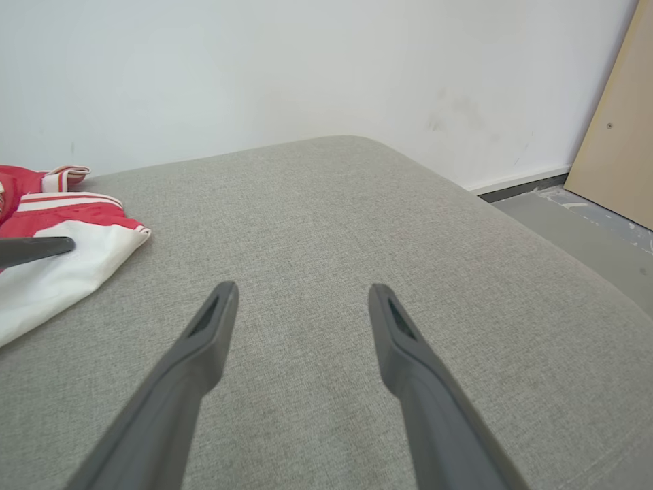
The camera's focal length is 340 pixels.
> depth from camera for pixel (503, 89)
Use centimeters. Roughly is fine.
82 centimeters
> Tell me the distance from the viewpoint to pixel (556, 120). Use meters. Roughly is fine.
0.95 meters
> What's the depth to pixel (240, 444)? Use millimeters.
160 millimeters
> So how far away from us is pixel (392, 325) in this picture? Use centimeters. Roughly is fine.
9 centimeters
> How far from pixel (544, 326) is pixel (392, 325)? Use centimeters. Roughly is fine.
19 centimeters
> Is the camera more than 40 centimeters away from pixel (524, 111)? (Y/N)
Y
